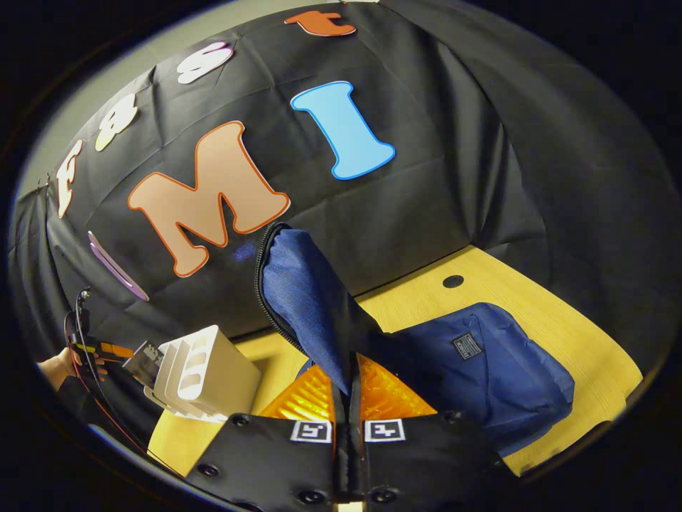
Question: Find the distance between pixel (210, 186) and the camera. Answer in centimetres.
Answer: Roughly 43.8 cm from the viewpoint.

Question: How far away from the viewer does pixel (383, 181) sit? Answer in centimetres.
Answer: 48.7 cm from the camera.

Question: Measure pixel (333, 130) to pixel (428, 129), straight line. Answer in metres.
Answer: roughly 0.237 m

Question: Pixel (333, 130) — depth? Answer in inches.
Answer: About 17.3 in.

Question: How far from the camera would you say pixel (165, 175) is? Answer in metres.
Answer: It's 0.401 m away.

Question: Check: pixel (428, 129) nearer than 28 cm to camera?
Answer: no

